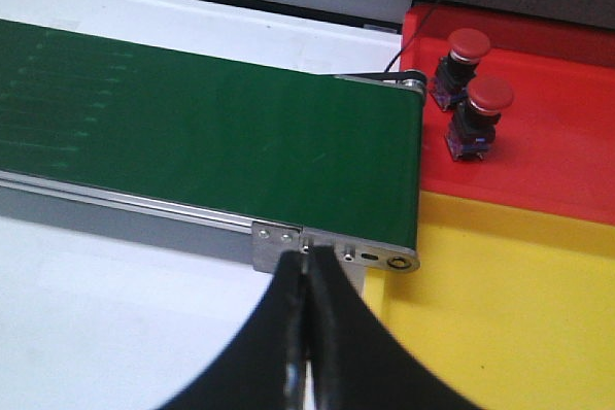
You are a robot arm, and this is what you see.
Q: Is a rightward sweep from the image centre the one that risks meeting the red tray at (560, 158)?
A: yes
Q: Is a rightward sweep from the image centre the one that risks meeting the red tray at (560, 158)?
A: yes
